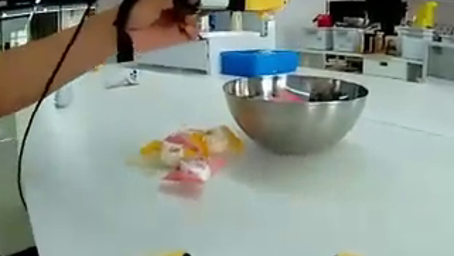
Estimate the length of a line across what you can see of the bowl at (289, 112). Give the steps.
True size ~ 15.7 cm
Opposite edges: (232, 114), (359, 114)
Size in pixels = 359 - 232 = 127 px
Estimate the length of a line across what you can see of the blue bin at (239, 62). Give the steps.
True size ~ 31.5 cm
Opposite edges: (221, 63), (297, 63)
Size in pixels = 297 - 221 = 76 px
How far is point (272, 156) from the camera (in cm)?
40.5
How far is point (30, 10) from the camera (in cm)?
470.2
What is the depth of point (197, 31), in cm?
38.0
